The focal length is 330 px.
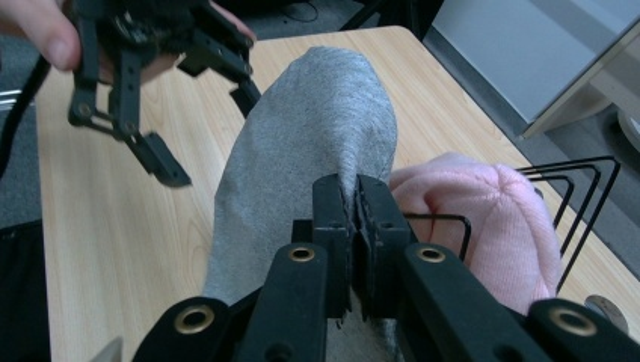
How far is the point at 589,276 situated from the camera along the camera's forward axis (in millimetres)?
391

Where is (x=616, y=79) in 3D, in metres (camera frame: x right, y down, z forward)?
(1.023, -0.353, 1.118)

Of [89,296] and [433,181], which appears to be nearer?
[433,181]

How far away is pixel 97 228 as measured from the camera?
31.9 cm

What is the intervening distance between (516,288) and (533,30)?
144.8 centimetres

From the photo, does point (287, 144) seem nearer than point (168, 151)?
Yes

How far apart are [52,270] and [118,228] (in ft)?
0.201

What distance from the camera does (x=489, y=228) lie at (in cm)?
18.4

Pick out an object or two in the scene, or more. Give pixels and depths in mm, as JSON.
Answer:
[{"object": "pink beanie", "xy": [482, 219], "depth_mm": 185}]

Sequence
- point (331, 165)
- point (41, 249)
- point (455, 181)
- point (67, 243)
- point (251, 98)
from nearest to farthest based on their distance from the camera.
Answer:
point (331, 165) → point (455, 181) → point (251, 98) → point (67, 243) → point (41, 249)

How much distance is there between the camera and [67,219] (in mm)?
318

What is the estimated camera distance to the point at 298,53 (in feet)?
1.722

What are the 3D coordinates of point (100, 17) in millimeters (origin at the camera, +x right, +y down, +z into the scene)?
(-122, -92, 181)

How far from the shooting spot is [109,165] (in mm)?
358

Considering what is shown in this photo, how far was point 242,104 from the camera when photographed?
0.845ft

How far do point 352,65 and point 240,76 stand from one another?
5.28 inches

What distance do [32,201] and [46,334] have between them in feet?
2.809

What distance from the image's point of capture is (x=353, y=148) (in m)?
0.113
